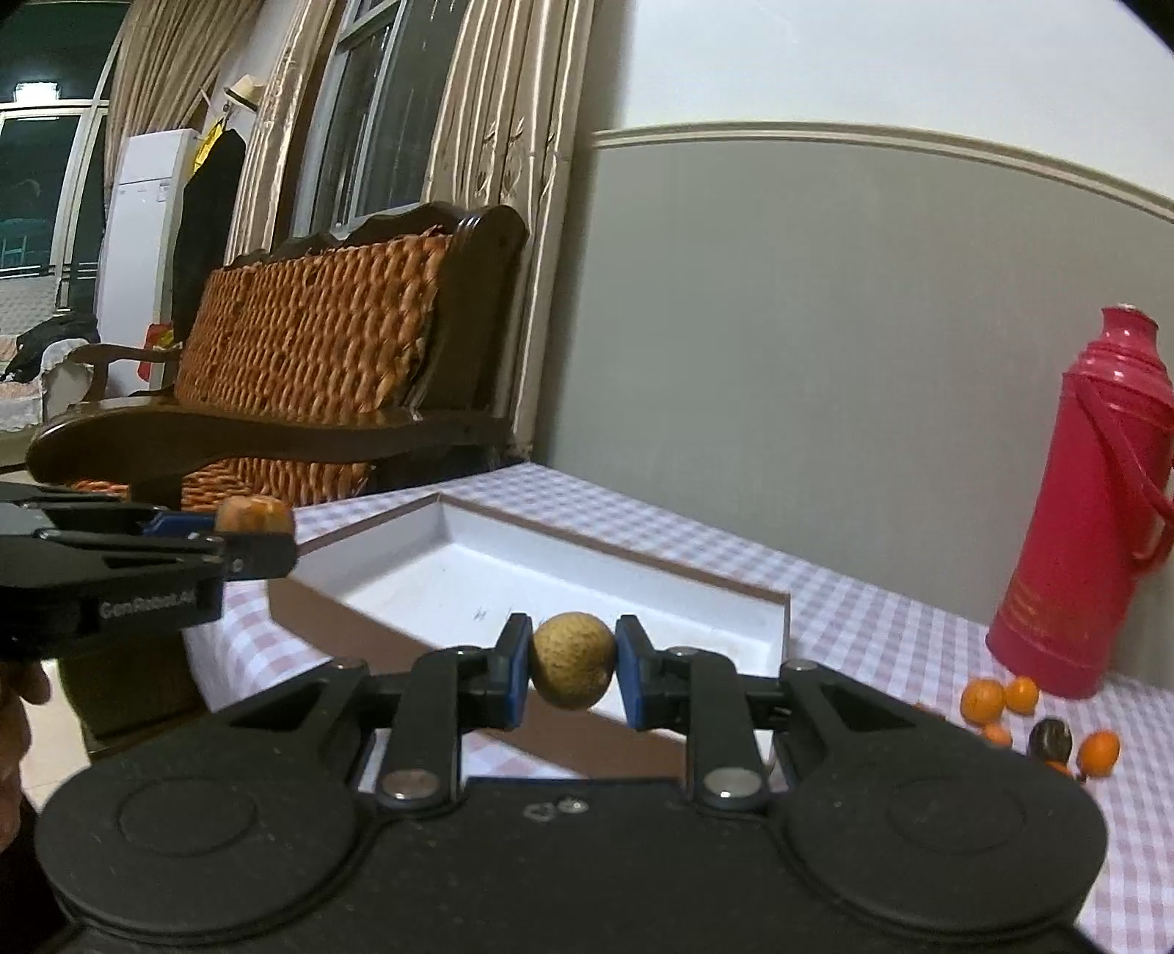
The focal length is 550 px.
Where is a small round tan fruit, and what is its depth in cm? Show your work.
Location: (572, 647)
Opposite edges: (567, 709), (577, 612)
Apparent size = sqrt((577 - 567)**2 + (709 - 612)**2) = 98 px
Real size ~ 2.3 cm
Distance = focal length * real size / apparent size = 550 * 2.3 / 98 = 12.9 cm
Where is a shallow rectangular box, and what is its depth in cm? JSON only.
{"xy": [438, 571], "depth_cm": 44.9}
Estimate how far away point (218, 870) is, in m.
0.035
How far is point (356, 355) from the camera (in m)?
0.832
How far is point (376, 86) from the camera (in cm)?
128.5
